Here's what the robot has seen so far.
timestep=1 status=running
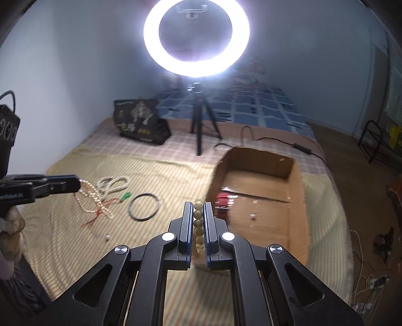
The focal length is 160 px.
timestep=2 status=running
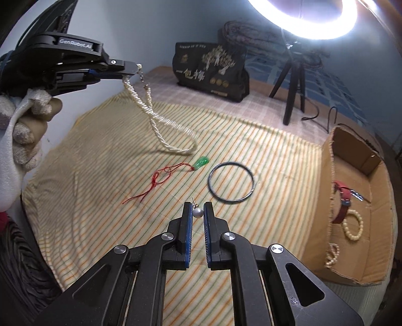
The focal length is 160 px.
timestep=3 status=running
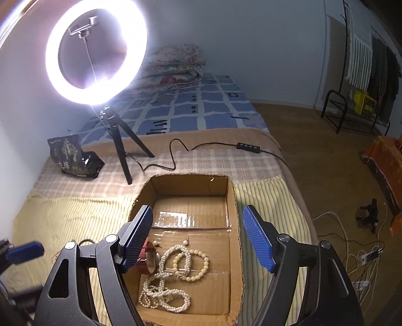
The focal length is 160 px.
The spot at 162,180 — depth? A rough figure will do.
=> 31 cm
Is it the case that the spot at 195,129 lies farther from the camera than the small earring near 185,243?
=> yes
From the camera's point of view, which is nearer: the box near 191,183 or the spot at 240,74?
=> the box near 191,183
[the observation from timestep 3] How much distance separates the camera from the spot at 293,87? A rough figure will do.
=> 133 cm
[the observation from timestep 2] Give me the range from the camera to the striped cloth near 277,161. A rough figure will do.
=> 24 cm
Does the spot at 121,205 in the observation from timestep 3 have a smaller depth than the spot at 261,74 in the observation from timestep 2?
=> yes
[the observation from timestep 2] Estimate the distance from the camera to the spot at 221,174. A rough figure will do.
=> 24 cm
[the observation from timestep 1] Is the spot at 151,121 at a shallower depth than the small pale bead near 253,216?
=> no
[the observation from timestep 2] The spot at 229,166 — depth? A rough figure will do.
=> 24 cm
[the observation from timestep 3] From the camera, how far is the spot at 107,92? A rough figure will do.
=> 26 cm
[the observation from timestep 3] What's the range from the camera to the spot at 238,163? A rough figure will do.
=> 40 cm
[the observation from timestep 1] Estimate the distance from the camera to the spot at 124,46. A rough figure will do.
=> 62 cm
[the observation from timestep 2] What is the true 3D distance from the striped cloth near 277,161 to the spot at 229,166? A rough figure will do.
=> 9 cm
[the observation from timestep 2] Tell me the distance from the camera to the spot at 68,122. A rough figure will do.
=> 35 cm
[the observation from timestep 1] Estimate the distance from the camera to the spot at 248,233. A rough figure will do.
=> 25 cm
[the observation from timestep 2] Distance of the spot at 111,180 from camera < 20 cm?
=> no
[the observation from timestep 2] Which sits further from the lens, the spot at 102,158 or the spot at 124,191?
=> the spot at 102,158
